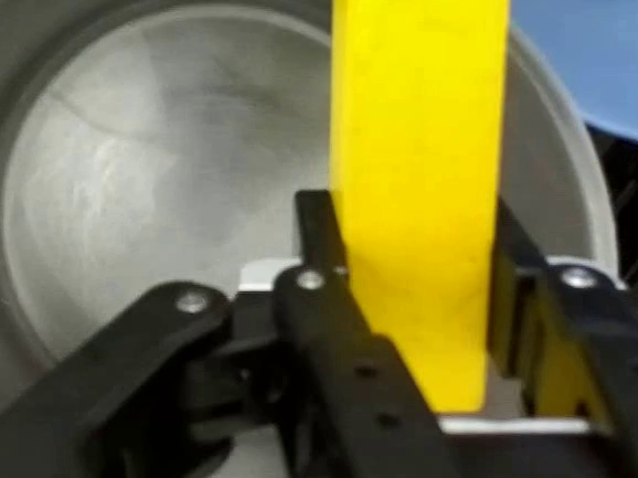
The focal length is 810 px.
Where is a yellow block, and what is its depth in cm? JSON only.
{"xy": [421, 10], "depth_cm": 14.4}
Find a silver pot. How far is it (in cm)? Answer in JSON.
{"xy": [77, 150], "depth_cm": 27.5}
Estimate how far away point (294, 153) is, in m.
0.28
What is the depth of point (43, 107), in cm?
27.2
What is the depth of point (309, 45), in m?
0.27
